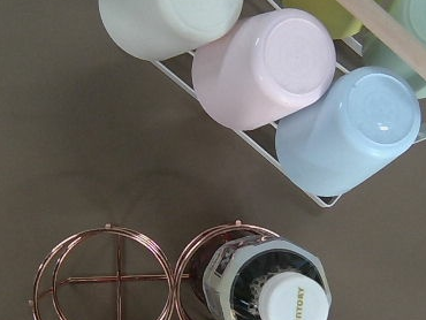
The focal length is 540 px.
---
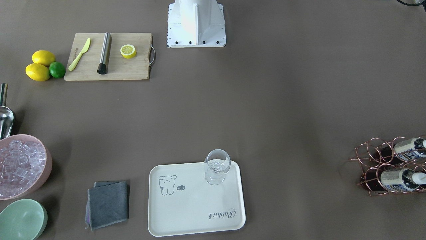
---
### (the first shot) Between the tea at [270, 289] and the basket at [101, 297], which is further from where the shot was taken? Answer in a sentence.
Of the basket at [101, 297] and the tea at [270, 289], the more remote from the camera is the basket.

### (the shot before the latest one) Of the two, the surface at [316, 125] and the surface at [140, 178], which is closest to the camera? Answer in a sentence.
Between the surface at [316, 125] and the surface at [140, 178], the one that comes first in depth is the surface at [316, 125].

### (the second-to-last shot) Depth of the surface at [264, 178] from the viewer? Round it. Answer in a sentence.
The camera sees the surface at [264, 178] at a depth of 0.47 meters.

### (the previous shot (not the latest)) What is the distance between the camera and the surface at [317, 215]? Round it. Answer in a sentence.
The scene depth at the surface at [317, 215] is 0.47 meters.

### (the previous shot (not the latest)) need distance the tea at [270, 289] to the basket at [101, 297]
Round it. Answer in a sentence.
The 3D distance between the tea at [270, 289] and the basket at [101, 297] comes to 0.23 meters.

